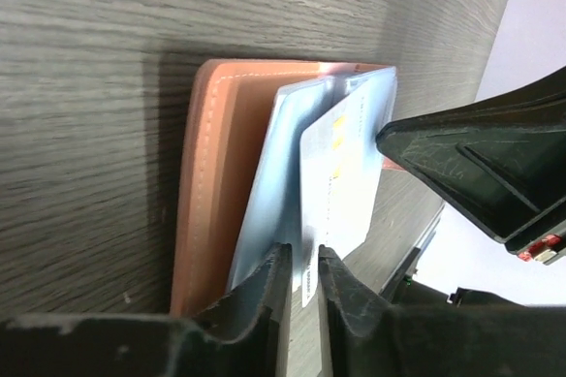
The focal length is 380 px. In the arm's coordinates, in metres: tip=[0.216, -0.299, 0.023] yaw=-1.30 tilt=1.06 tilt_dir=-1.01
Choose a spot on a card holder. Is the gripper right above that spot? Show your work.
Card holder: pixel (208, 165)
Going straight down, the gripper lands at: (302, 252)
Error right in the picture ≈ -0.037 m
Error up in the picture ≈ 0.057 m
Picture right, in the arm's axes = (cos(yaw), sin(yaw)) = (cos(-1.30), sin(-1.30)) = (0.267, -0.964)
Picture up, in the arm's axes = (-sin(yaw), cos(yaw)) = (0.964, 0.267)
Move = error right × picture right + error up × picture up = -0.037 × (0.267, -0.964) + 0.057 × (0.964, 0.267) = (0.045, 0.051) m
Target = tip + move = (0.216, -0.299) + (0.045, 0.051) = (0.261, -0.248) m
Length of the move = √(0.045² + 0.051²) = 0.068 m
Lined up (within 0.02 m)? 0.068 ≥ 0.02, so no
